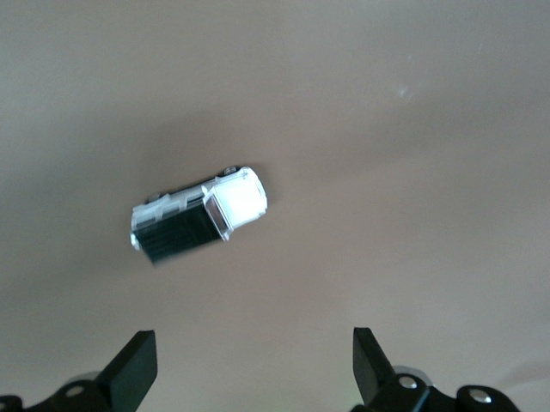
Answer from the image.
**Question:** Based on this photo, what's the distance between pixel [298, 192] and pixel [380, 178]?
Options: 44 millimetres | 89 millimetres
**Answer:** 89 millimetres

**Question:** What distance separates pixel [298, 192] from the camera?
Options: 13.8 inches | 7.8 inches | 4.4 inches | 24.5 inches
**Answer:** 13.8 inches

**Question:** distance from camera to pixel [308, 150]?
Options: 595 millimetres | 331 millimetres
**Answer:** 331 millimetres

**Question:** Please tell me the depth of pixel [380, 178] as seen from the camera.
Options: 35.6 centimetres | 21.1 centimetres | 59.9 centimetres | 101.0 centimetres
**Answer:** 35.6 centimetres

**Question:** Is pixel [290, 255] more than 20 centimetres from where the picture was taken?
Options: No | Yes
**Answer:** Yes

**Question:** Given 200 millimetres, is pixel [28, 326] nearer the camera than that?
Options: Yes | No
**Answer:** No

